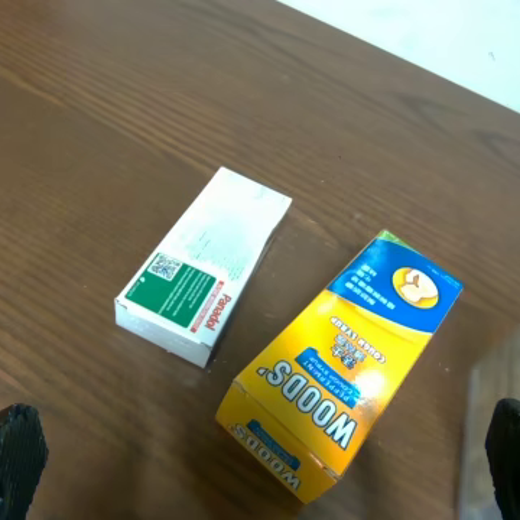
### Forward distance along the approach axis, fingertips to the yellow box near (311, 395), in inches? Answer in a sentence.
The axial distance from the jaws to the yellow box near (311, 395) is 3.2 inches.

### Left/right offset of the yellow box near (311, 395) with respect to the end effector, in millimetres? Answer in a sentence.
The lateral move that lines the hand up with the yellow box near (311, 395) is 24 millimetres to the right.

